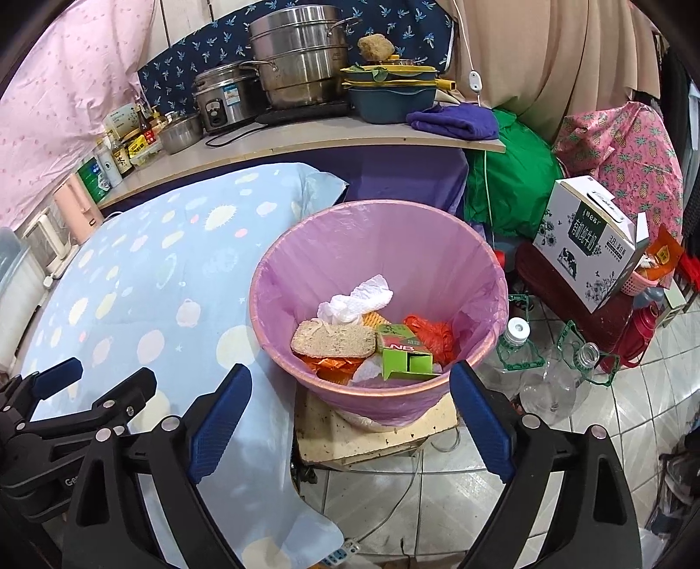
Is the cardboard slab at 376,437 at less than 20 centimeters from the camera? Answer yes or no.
No.

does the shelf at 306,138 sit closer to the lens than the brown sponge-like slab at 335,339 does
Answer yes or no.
No.

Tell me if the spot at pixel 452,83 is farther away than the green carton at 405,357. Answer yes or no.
Yes.

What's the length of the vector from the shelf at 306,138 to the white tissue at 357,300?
About 403 millimeters.

